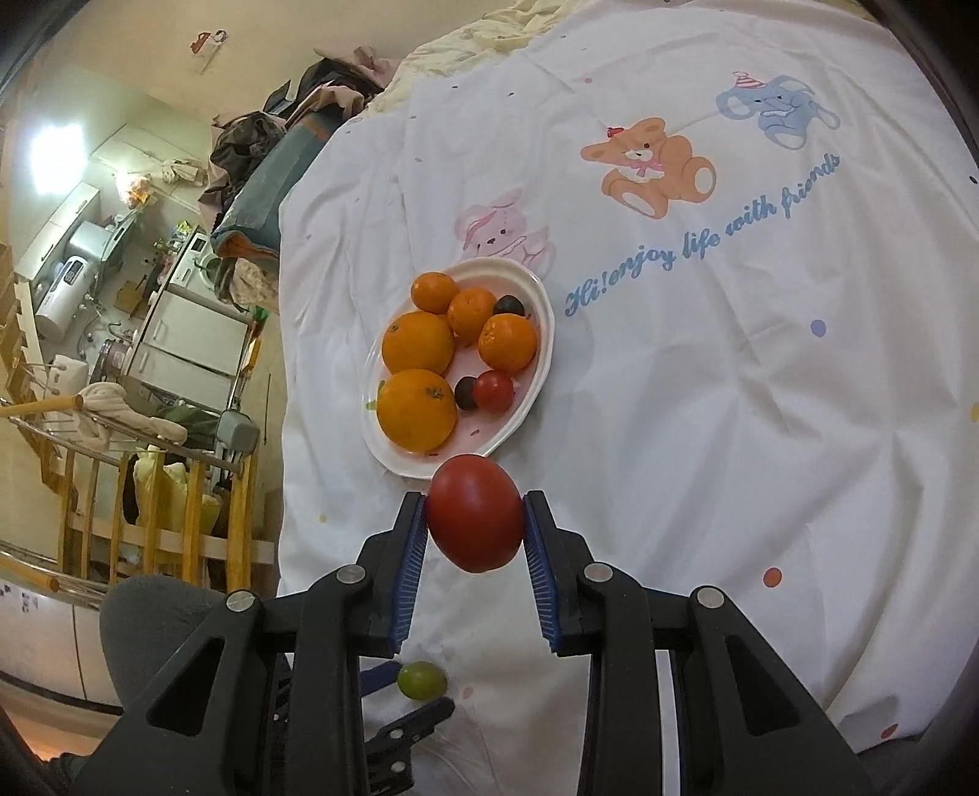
If the white plate seen at column 508, row 283 is your reference, is the red tomato seen at column 474, row 507 up or down in this image?
down
If the fingers spread to 130 mm, is the orange seen at column 416, row 401 narrow enough for them?
yes
Does the white plate seen at column 508, row 283 lie closer to the camera than the red tomato seen at column 474, row 507, or farther from it?
farther
